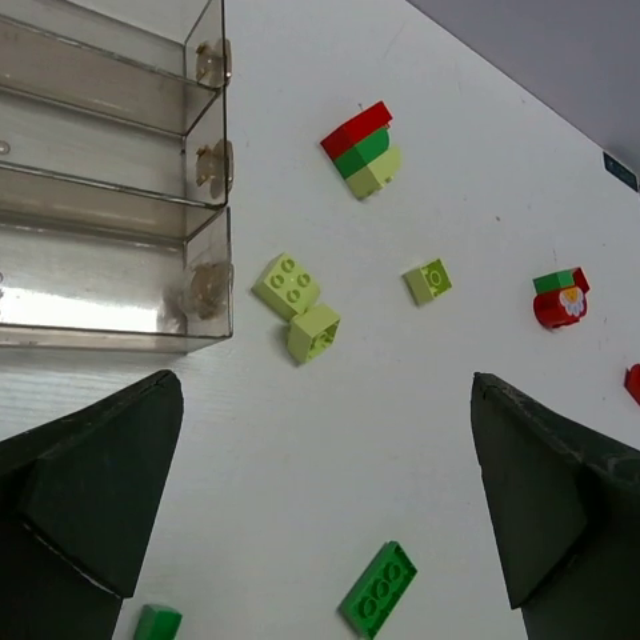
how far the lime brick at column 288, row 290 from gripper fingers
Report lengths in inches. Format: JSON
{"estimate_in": 9.3}
